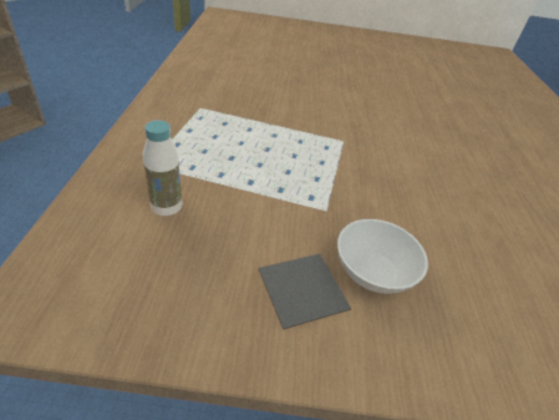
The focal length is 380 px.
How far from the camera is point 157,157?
1.572 feet

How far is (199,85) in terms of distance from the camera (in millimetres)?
848

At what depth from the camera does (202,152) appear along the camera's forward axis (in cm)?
66.5

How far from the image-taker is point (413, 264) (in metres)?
0.501

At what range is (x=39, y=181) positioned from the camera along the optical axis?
1.487 metres

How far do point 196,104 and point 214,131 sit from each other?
110 mm

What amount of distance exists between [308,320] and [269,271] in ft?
0.268

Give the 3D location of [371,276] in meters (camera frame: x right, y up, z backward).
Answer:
(0.120, -0.085, -0.503)

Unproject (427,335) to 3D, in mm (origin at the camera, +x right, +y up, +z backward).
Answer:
(173, -146, -453)

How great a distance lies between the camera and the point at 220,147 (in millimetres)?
682

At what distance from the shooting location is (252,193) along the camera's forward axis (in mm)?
601

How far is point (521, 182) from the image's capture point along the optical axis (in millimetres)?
708

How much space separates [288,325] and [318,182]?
0.274 m

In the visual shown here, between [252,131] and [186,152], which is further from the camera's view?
[252,131]

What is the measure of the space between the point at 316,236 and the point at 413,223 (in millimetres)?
160
